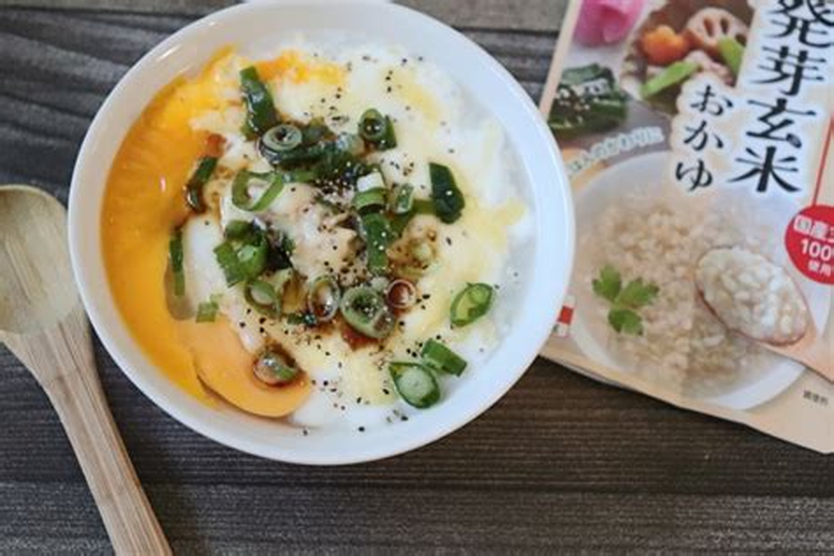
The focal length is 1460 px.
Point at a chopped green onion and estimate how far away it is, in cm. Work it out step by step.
Position in the image: (256, 104)
Endpoints: (250, 65), (261, 132)
Size in the image = √((261 - 250)² + (132 - 65)²) = 68 px
Real size ≈ 2.0 cm
Depth = focal length · real size / size in the image = 1460 · 2.0 / 68 = 42.9 cm
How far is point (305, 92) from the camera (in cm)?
43.9
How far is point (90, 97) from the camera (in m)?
0.471
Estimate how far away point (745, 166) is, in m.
0.476
